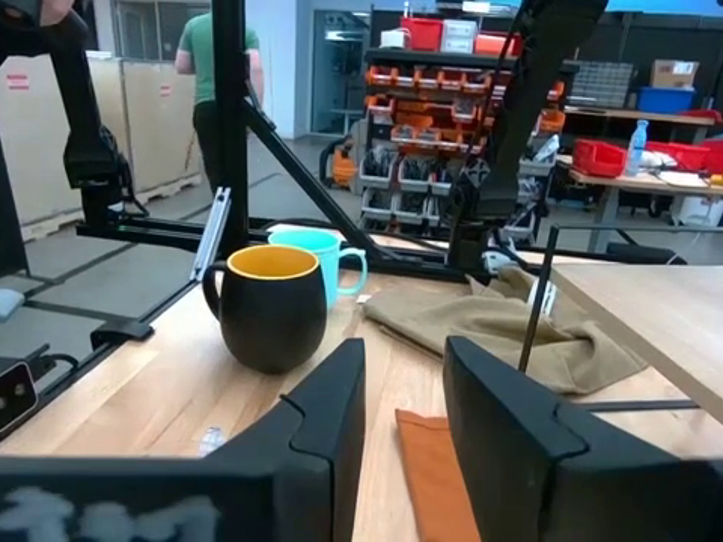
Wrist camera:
Need depth of point (413, 112) from the camera. Give it in cm. A rough figure will do.
Answer: 227 centimetres
Depth of point (53, 268) from the viewer? Give it in cm. A rough figure will do.
Answer: 272 centimetres
i need the depth for point (523, 26)
Give it in cm. A rough figure will do.
Answer: 53 centimetres
Is point (440, 274) at less than 60 centimetres from the camera?
Answer: no
between point (404, 517) and point (494, 502) which is further from camera
Answer: point (404, 517)
For this image, determine the depth of point (202, 377). Give it in cm. A rough figure will do.
Answer: 47 centimetres
